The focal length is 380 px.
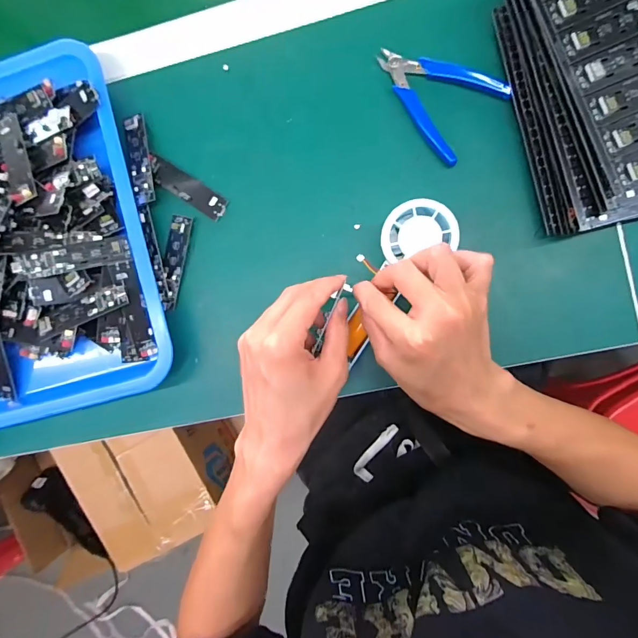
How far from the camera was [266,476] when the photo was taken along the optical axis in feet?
0.883

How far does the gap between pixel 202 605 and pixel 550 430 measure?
0.307 m

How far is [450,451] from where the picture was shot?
0.443 meters

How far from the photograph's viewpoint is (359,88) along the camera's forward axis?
35.1cm

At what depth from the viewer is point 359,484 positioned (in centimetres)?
48.7

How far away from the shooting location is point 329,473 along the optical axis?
1.724ft

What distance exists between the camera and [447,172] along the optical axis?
34.7cm

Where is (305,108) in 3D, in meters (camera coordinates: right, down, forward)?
(-0.013, -0.201, 0.367)

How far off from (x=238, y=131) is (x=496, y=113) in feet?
0.774

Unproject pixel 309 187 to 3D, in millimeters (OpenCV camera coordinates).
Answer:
(-10, -126, 369)

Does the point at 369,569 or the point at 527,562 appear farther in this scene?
the point at 369,569

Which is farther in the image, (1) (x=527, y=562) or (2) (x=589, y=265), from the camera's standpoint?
(2) (x=589, y=265)

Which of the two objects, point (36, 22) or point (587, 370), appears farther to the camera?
point (587, 370)

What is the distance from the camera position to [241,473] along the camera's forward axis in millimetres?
281

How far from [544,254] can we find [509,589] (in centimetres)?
26.7

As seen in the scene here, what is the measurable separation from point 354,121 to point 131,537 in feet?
2.249

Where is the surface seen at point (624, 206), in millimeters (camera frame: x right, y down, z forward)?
(226, -83, 285)

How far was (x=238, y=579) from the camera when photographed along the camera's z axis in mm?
304

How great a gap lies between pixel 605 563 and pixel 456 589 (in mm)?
112

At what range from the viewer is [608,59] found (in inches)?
10.72

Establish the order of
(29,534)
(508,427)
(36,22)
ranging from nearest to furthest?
1. (508,427)
2. (36,22)
3. (29,534)

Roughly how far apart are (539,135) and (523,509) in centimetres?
33.5

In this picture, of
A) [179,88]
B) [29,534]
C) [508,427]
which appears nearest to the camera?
[508,427]
